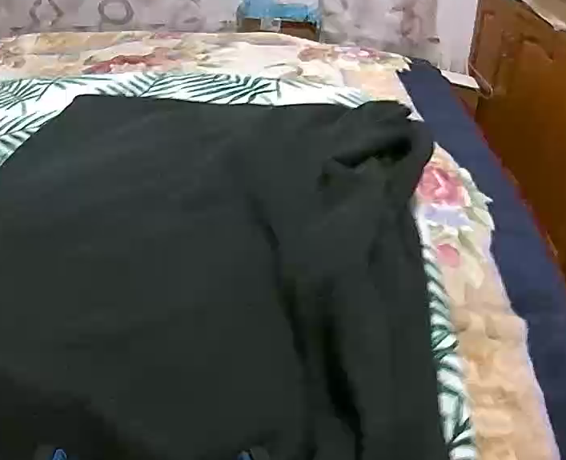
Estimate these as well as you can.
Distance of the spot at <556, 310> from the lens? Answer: 643mm
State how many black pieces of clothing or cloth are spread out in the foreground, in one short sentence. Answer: There is one black piece of cloth spread out in the foreground.
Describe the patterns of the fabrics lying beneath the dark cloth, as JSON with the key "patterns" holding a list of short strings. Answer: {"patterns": ["green leaves on white", "flowers on a beige background"]}
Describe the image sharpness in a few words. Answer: Somewhat soft and blurry
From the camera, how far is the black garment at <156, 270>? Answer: 199mm
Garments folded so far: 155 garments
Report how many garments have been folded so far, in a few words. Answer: 155 garments
